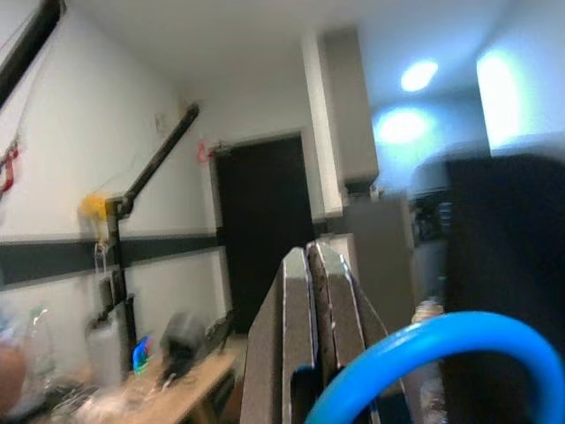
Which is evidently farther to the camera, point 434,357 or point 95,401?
point 95,401

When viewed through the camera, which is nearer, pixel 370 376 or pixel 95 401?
pixel 370 376

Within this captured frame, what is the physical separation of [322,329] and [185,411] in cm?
101.9

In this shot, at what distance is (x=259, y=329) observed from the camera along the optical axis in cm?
8.0

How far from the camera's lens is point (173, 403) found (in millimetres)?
958

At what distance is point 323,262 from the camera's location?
0.292 ft

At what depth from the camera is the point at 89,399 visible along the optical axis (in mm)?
986

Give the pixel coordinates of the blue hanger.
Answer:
(441, 352)

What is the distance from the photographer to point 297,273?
3.39 inches

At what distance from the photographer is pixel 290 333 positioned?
0.069 meters

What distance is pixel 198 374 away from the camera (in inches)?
44.31

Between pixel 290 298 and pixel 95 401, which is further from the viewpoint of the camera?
pixel 95 401

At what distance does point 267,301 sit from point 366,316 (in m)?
0.027

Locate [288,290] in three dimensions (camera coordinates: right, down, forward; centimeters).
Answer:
(0.1, 1.8, 8.0)

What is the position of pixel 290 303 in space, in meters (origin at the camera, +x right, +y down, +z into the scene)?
(0.001, 0.020, 0.076)

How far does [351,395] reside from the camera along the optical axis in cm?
6.2
